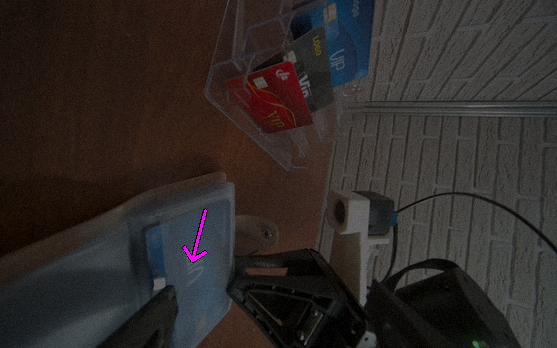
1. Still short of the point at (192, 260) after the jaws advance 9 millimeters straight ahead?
Yep.
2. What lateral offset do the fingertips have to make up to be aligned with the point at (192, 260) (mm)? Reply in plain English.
About 47 millimeters left, I think.
